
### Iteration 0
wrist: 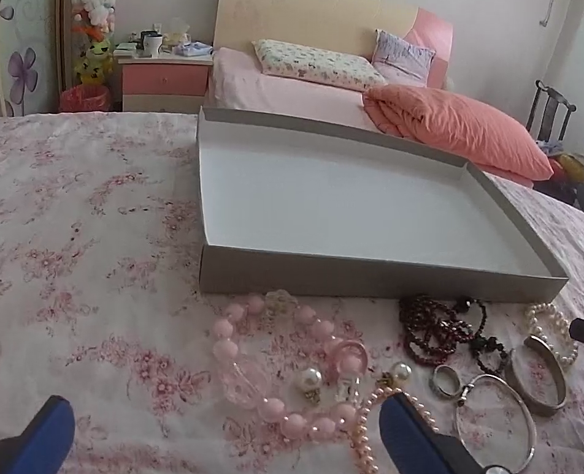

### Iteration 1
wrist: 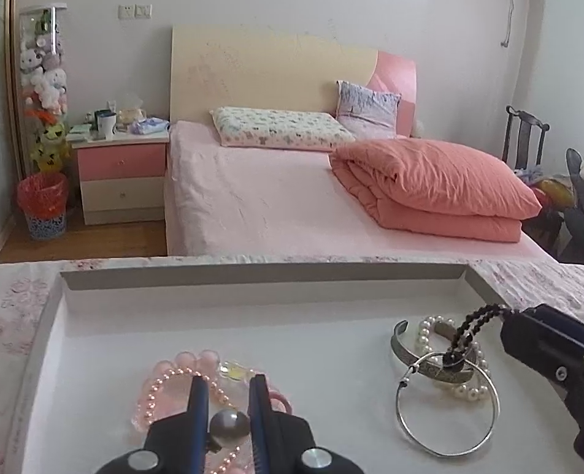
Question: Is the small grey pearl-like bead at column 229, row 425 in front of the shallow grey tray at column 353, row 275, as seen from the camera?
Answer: Yes.

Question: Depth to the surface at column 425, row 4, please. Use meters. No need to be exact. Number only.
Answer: 2.05

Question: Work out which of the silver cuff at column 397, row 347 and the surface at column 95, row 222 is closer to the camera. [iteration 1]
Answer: silver cuff at column 397, row 347

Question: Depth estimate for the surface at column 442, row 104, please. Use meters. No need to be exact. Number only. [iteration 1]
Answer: 2.45

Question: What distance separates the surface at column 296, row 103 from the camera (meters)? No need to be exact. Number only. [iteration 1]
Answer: 2.06

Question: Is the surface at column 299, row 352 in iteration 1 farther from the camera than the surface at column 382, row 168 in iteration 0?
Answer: No.

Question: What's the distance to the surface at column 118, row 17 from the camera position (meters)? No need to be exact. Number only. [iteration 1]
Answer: 1.59

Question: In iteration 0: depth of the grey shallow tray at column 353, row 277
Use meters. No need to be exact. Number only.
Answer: 0.22

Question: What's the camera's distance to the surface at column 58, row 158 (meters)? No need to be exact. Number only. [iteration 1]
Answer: 1.61

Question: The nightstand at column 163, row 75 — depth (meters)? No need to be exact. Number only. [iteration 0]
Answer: 1.69

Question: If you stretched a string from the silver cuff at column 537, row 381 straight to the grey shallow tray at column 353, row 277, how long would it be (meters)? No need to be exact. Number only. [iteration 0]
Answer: 0.17

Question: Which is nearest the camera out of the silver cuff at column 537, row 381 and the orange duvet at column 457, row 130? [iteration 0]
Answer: silver cuff

